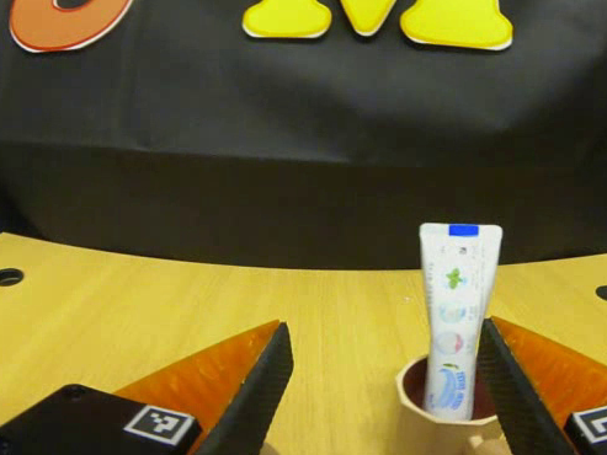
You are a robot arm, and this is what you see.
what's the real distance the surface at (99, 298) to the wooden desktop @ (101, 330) It's about 2.4 inches.
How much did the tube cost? Can't tell from the photo
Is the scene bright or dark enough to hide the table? Bright; the table is clearly visible
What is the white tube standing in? A round beige container
